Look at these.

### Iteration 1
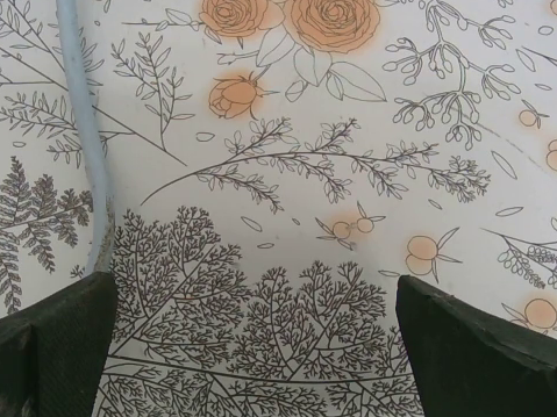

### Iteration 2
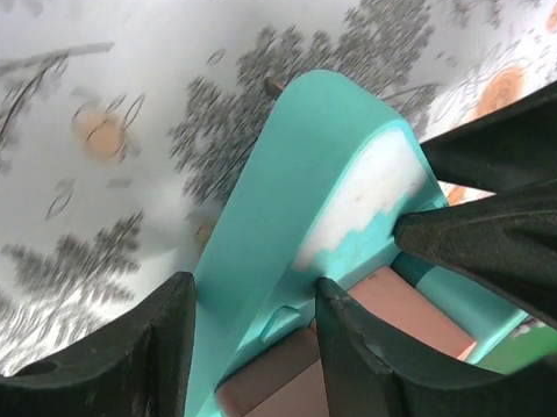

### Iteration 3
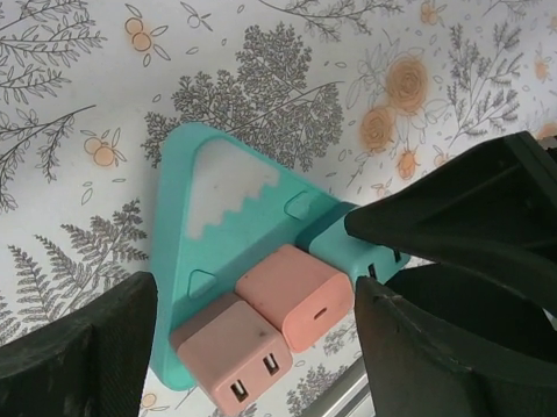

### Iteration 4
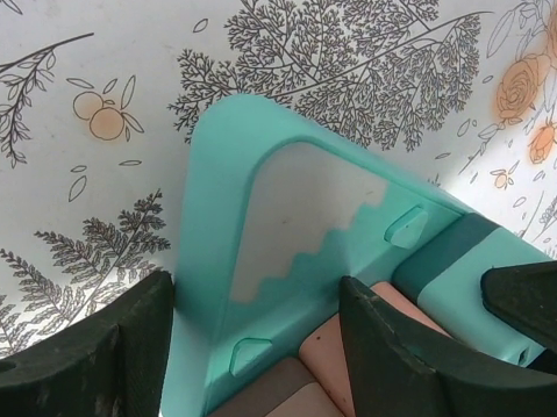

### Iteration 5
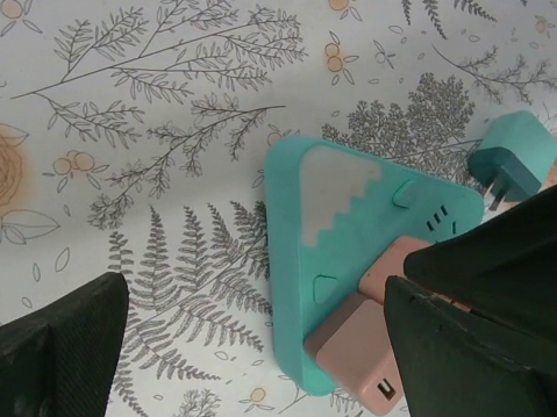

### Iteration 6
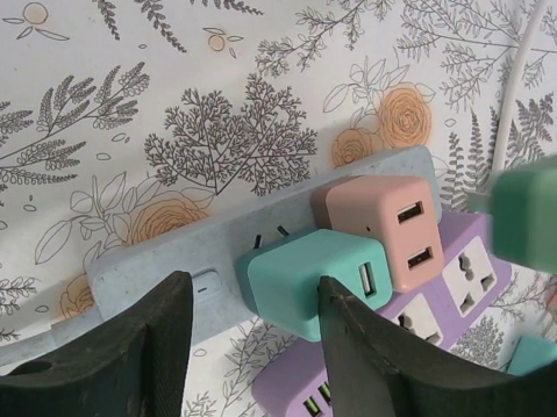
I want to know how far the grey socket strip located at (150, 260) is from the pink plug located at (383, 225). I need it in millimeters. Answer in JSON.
{"value_mm": 86}
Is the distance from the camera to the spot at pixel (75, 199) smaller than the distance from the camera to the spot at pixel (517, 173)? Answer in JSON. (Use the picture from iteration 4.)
{"value": true}
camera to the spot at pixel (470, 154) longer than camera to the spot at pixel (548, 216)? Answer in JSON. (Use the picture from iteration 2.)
{"value": true}
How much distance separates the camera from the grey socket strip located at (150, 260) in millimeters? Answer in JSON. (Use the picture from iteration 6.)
{"value_mm": 168}
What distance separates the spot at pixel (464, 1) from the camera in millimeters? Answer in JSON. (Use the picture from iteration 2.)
{"value_mm": 197}
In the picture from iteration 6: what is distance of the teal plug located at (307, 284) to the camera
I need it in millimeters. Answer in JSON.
{"value_mm": 149}
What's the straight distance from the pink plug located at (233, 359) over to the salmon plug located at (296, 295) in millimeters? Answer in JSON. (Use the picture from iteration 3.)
{"value_mm": 41}
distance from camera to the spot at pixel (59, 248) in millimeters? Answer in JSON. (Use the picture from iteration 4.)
{"value_mm": 141}
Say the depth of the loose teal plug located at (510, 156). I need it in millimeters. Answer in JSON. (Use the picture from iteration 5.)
{"value_mm": 287}
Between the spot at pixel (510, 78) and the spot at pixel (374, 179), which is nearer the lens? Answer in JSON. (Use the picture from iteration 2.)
{"value": "spot at pixel (374, 179)"}
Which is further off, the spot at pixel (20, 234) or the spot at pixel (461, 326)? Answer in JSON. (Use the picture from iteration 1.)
{"value": "spot at pixel (20, 234)"}
